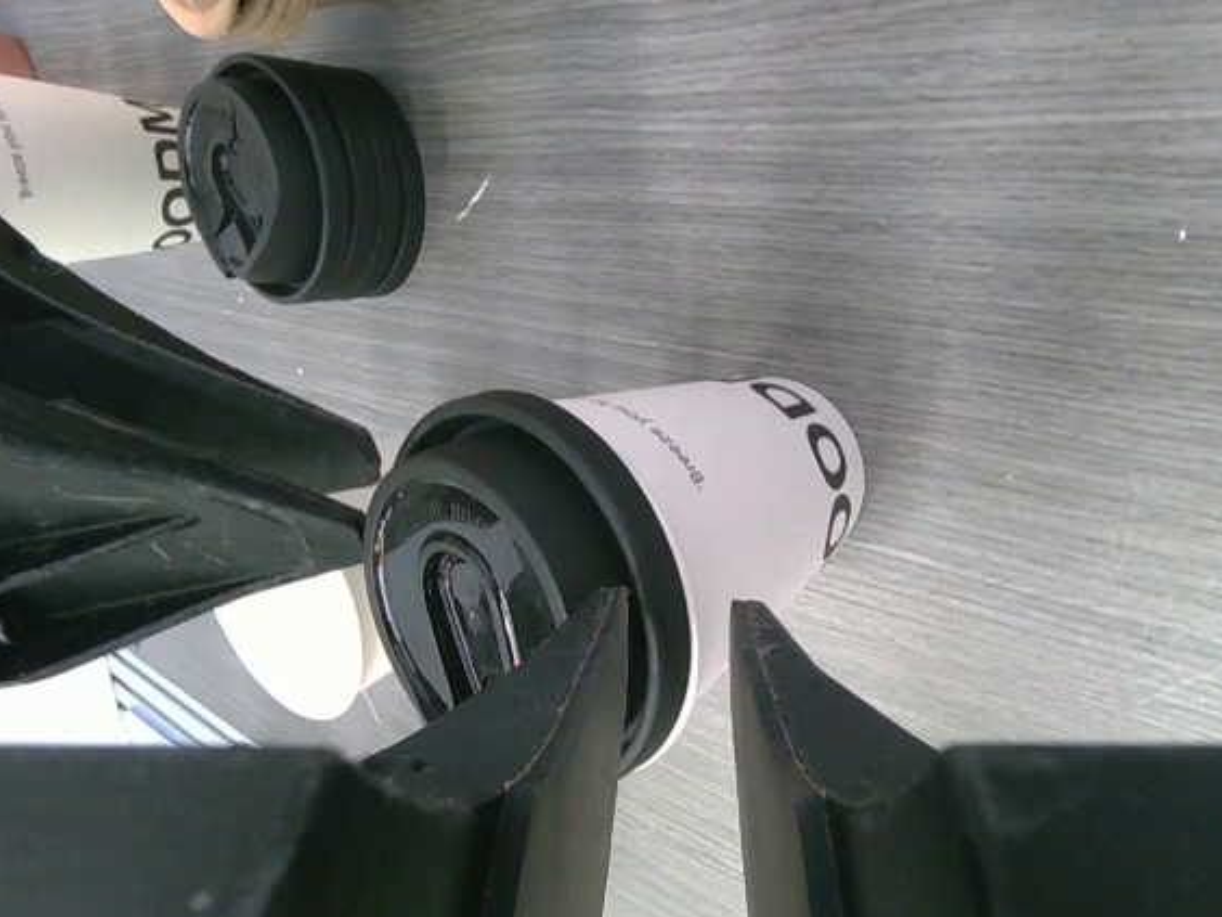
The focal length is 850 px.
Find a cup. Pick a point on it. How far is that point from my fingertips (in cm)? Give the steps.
Where the fingertips would meet: at (674, 622), depth ≈ 14.9 cm
Cup: at (703, 497), depth ≈ 17.5 cm
Ahead = object depth - fingertip depth = 17.5 - 14.9 = 2.6 cm
Right of the fingertips ≈ 0.5 cm
Down from the fingertips ≈ -2.2 cm
Distance = sqrt(ahead^2 + right^2 + down^2) = sqrt(2.6^2 + 0.5^2 + (-2.2)^2) = 3.4 cm
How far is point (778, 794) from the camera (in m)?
0.071
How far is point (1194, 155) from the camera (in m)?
0.184
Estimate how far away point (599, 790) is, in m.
0.110
